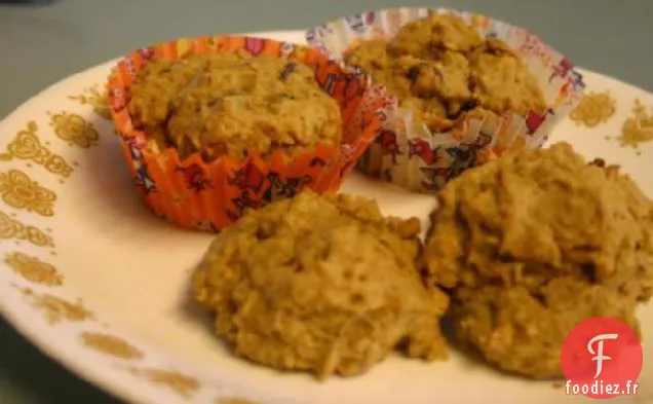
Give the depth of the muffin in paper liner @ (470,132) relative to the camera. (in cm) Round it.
31 cm.

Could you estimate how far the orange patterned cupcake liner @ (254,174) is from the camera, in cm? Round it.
28 cm.

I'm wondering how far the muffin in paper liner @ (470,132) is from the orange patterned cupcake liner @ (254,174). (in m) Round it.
0.06 m.

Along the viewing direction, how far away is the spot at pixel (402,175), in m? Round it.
0.32 m.

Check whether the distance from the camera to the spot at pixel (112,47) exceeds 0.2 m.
Yes.

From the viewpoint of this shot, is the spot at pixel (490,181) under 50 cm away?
Yes.

